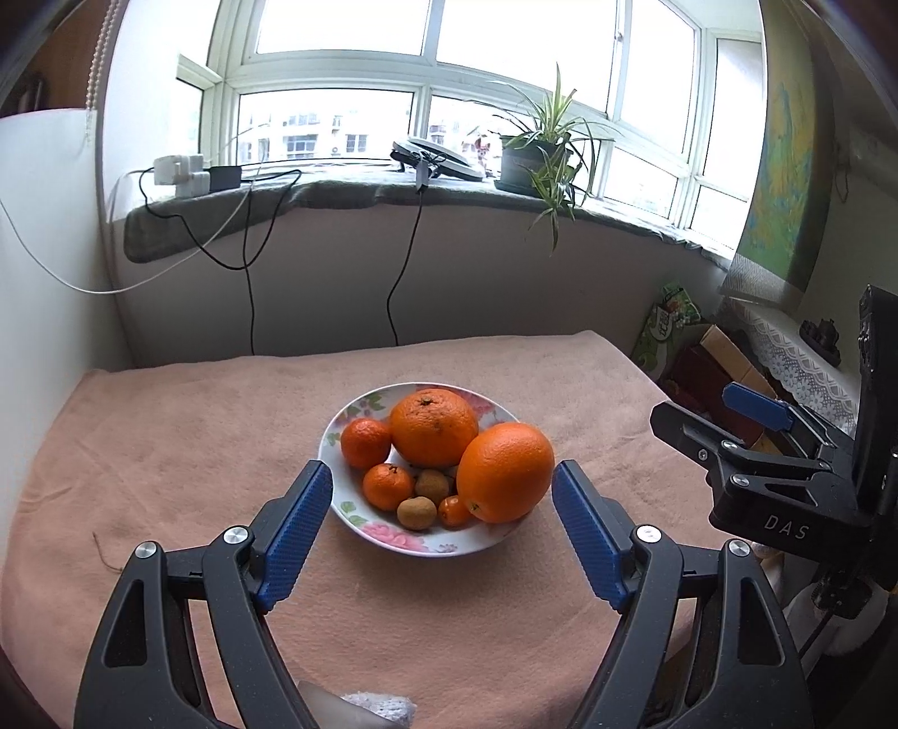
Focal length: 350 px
Which of the large orange near (503,476) or the tiny orange-coloured fruit near (366,436) could be slid left, as the camera sees it, without getting any closer to the other?
The tiny orange-coloured fruit
Going to the large orange near (503,476) after the tiny orange-coloured fruit near (366,436), would the gripper head right or left?
Right
